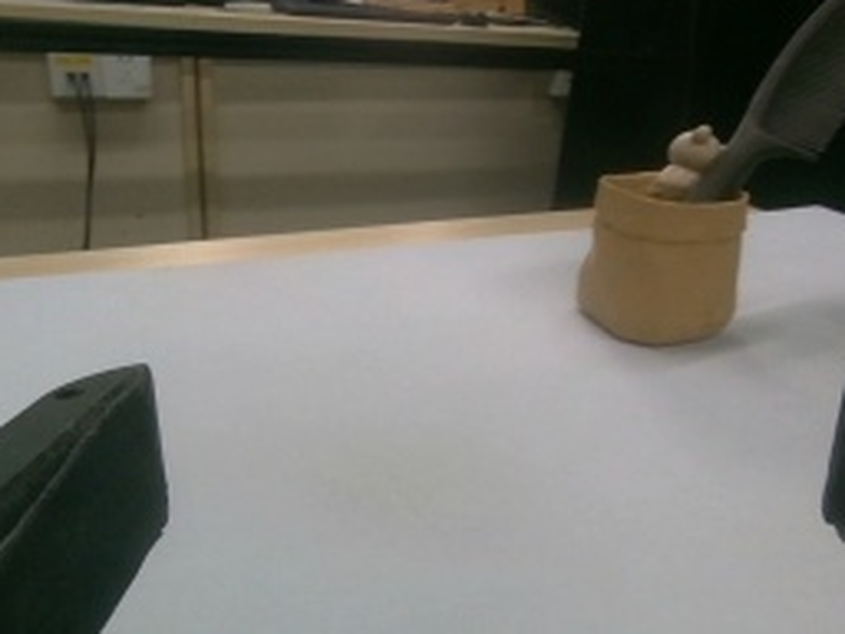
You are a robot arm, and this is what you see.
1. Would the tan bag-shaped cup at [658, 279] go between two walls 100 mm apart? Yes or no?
Yes.
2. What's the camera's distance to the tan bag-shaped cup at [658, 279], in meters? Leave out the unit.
0.357
